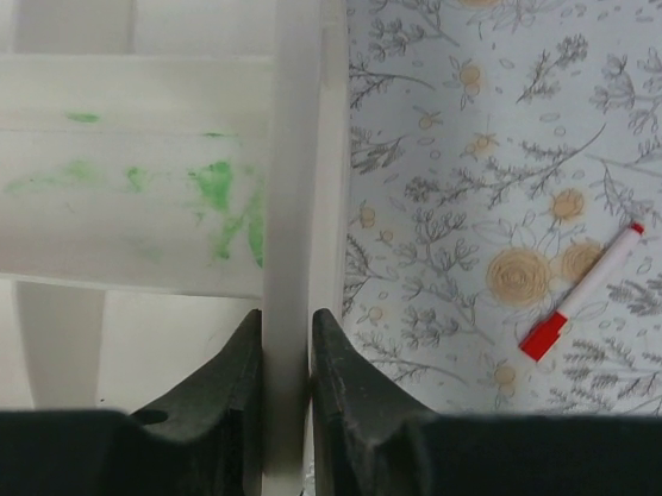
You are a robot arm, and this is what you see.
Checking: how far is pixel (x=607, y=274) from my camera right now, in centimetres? 33.7
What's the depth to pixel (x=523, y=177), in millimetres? 349
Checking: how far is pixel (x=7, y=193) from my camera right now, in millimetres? 202
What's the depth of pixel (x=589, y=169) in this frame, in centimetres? 34.2
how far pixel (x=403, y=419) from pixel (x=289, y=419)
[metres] 0.051
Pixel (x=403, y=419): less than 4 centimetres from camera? No
